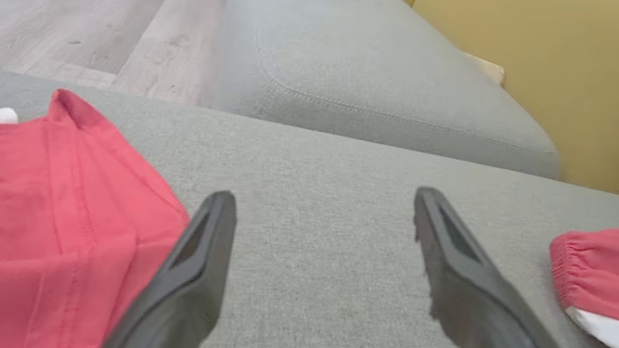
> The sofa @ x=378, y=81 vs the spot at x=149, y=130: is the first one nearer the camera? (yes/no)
no
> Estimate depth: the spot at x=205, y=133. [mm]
378 mm
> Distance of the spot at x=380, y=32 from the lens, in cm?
89 cm
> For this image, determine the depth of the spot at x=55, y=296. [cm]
19 cm
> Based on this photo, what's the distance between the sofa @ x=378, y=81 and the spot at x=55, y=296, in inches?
23 in
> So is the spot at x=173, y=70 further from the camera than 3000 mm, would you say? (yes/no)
no
